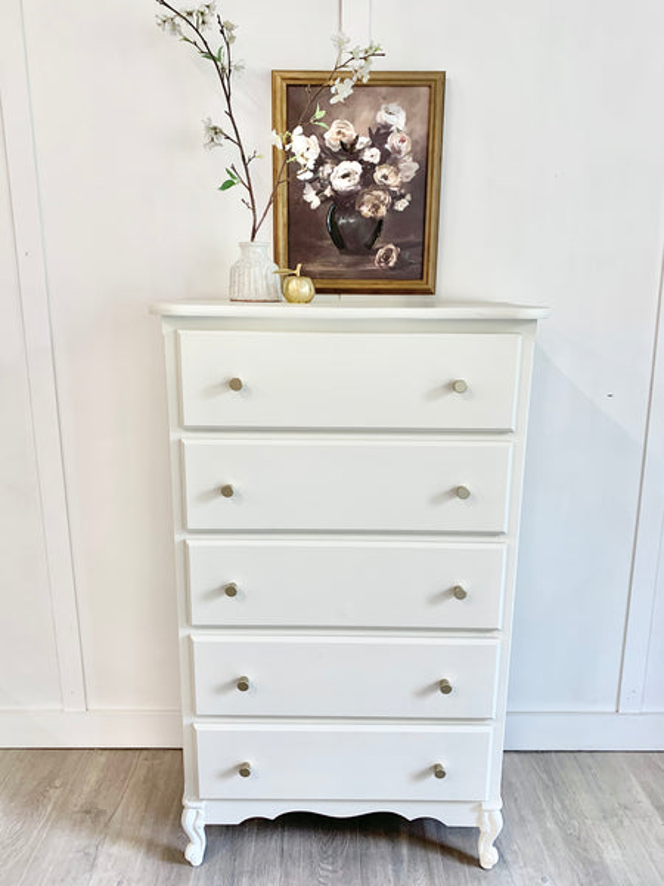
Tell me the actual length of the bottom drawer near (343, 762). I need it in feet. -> 2.2
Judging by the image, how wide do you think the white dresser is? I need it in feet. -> 2.4
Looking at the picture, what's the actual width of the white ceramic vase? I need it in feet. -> 0.4
